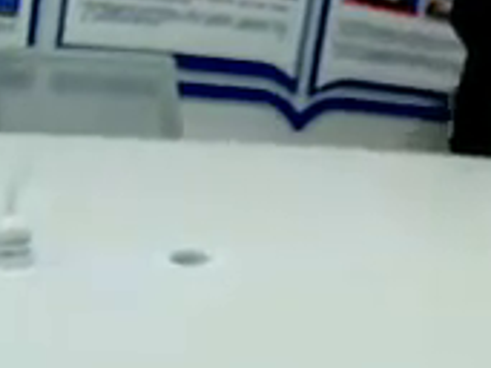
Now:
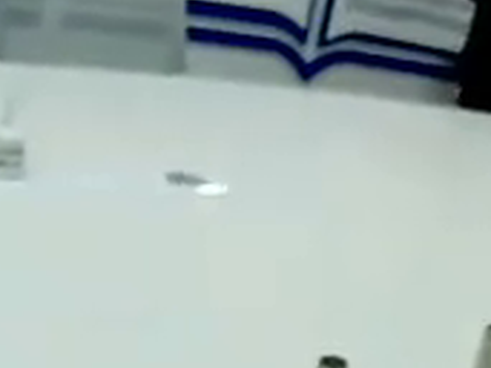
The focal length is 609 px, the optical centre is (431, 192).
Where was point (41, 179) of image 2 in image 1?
[50, 266]
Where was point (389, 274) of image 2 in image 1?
[395, 347]
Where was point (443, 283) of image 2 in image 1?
[448, 352]
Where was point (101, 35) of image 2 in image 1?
[94, 102]
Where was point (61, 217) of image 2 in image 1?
[72, 306]
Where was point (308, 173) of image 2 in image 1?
[309, 242]
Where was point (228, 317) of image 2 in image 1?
out of view
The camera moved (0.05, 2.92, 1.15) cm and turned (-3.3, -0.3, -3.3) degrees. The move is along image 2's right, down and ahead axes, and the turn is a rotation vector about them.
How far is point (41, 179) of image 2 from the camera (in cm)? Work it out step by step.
In image 1: (50, 266)
Lens distortion: too large to triangulate
Depth ≈ 43.8 cm
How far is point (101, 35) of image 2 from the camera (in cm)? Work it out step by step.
In image 1: (94, 102)
Lens distortion: too large to triangulate
Depth ≈ 99.4 cm
